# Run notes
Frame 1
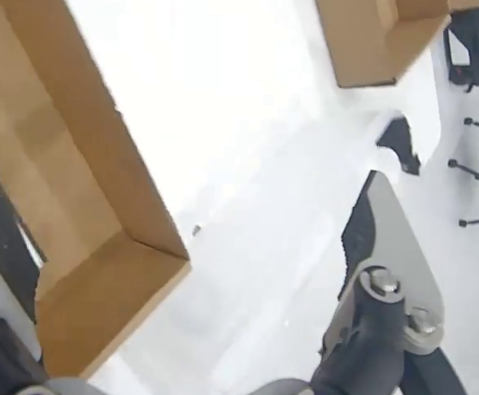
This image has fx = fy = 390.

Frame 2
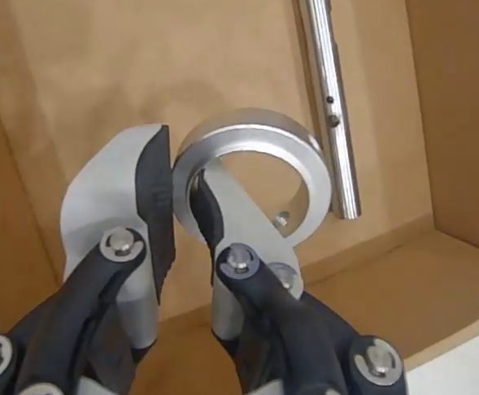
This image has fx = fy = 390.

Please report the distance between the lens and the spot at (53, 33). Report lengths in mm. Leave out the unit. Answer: 153
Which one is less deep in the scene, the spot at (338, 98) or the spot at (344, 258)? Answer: spot at (338, 98)
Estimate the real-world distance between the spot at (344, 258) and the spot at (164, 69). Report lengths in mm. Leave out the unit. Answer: 144
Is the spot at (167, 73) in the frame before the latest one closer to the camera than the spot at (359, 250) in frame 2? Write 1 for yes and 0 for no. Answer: 0
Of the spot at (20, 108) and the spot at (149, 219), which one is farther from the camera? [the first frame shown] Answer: spot at (149, 219)
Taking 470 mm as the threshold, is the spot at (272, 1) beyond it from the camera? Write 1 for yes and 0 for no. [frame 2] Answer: 0
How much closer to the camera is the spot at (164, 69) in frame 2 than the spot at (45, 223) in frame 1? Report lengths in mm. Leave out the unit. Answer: 66
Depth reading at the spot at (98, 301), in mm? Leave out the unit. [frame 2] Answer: 82
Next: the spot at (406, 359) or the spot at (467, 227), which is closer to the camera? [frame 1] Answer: spot at (406, 359)
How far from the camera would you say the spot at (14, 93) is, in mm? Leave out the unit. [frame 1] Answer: 214
